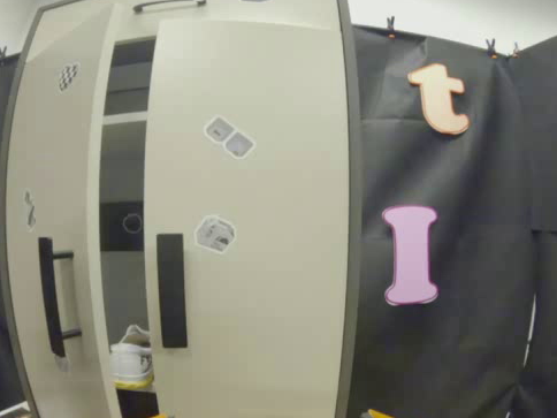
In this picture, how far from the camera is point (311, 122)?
Roughly 0.452 m from the viewpoint.
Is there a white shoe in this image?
Yes.
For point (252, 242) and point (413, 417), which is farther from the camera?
point (413, 417)
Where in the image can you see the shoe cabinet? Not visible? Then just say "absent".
(258, 236)
